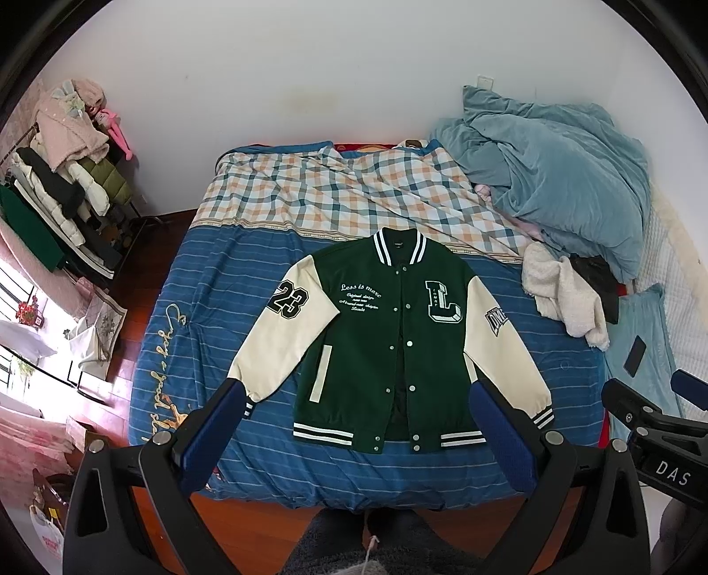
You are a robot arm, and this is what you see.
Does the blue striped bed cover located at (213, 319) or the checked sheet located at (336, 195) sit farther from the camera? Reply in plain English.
The checked sheet is deeper.

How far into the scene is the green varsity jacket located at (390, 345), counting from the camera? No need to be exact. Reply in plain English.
Roughly 25 inches.

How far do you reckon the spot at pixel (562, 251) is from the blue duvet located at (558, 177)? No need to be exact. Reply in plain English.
My estimate is 10 inches.

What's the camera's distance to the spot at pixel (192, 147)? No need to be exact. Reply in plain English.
The camera is 42 inches from the spot at pixel (192, 147).

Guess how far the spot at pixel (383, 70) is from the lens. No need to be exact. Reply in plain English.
30 inches, roughly.

